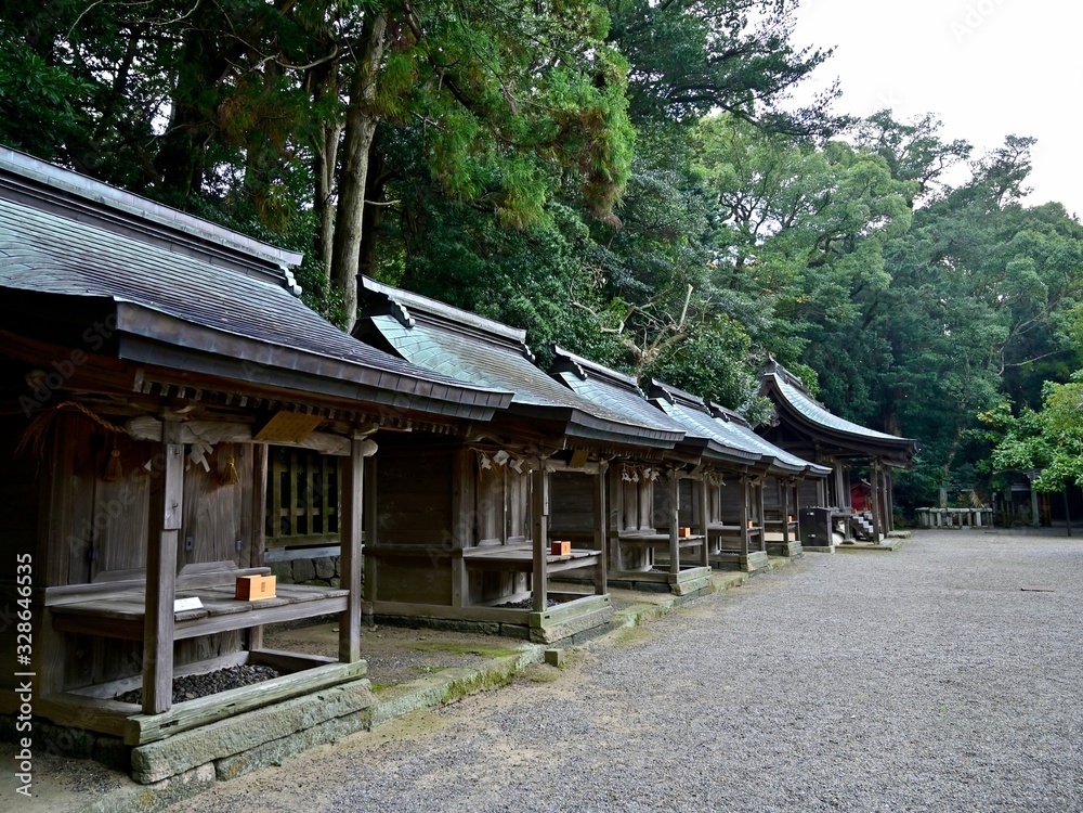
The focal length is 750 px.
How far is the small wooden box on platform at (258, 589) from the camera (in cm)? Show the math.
Endpoints: (235, 588), (276, 587)
Actual size ≈ 26.2 cm
Size in the image = √((276 − 235)² + (588 − 587)²) = 41 px
Distance = focal length × actual size / size in the image = 750 × 26.2 / 41 = 479.3 cm
